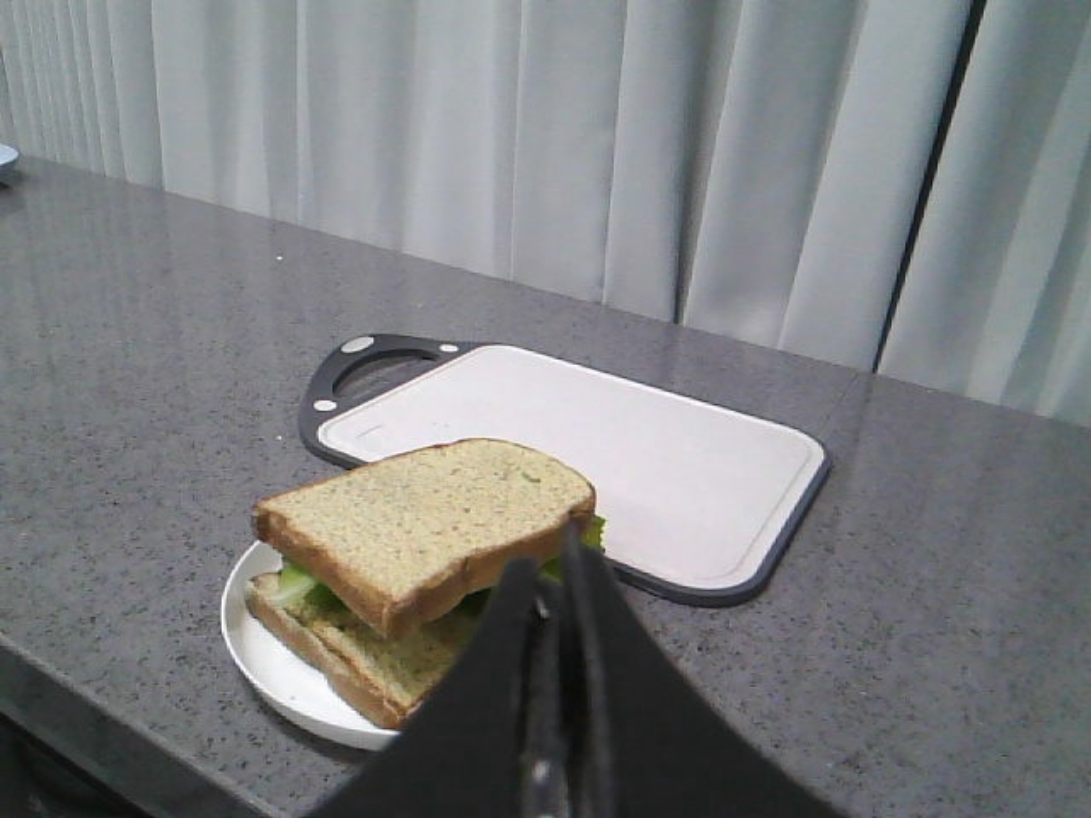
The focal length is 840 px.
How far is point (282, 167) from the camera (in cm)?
105.8
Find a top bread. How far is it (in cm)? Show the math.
Position in the image: (406, 532)
Endpoints: (314, 573), (587, 481)
Span in pixels = √((587 - 314)² + (573 - 481)²) = 288 px
Actual span ≈ 13.8 cm
Depth = focal length · actual span / span in pixels = 840 · 13.8 / 288 = 40.2 cm
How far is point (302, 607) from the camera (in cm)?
38.0
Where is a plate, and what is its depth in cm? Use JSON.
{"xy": [297, 691], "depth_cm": 36.1}
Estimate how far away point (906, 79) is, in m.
0.690
